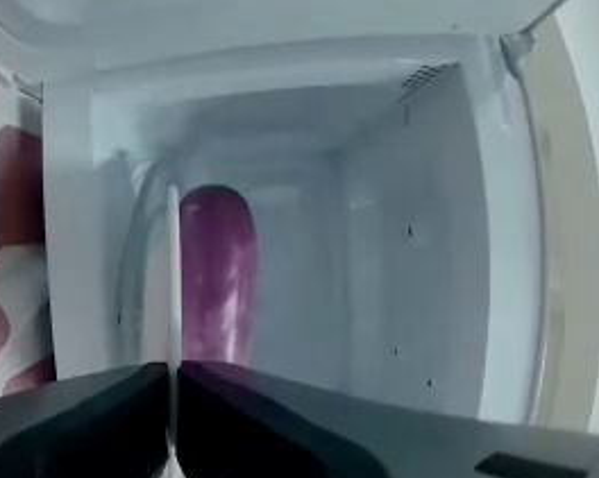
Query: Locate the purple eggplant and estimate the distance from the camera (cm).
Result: (x=216, y=266), 14.1 centimetres
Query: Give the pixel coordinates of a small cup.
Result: This photo doesn't show any small cup.
